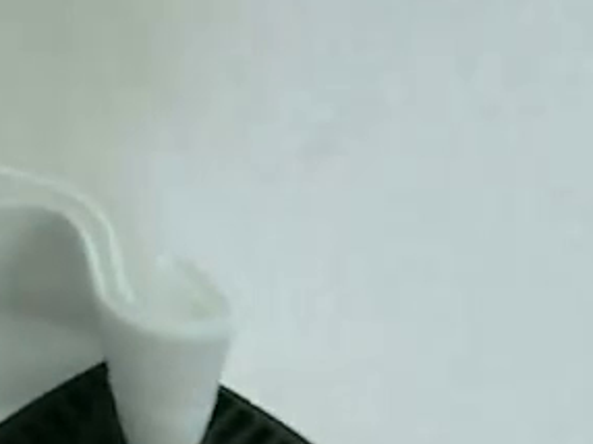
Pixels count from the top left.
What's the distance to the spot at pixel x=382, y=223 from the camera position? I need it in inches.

6.7

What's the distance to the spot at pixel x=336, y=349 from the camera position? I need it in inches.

6.8

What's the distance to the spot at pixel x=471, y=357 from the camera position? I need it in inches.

7.0

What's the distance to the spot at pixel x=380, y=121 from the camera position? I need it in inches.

6.5

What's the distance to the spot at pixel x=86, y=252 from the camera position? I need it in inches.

5.4

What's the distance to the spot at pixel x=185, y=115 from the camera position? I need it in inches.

6.3

